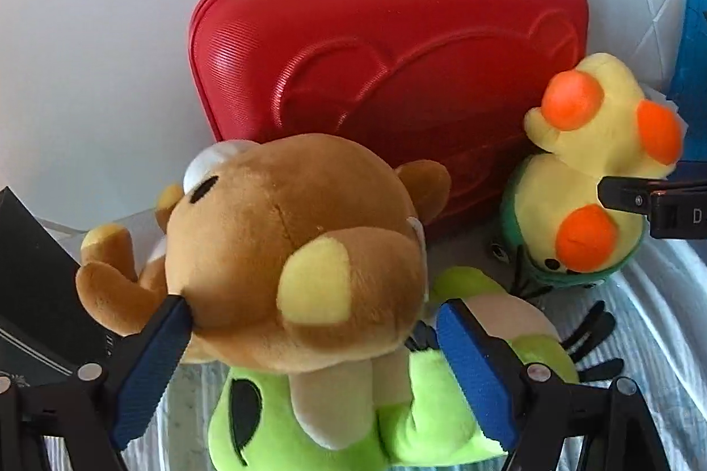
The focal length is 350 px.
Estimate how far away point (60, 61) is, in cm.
26.5
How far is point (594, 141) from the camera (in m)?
0.166
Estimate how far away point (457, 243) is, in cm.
29.3
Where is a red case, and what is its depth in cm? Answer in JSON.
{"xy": [414, 50], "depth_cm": 16.3}
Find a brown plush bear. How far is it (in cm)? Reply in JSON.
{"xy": [341, 281], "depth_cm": 9.2}
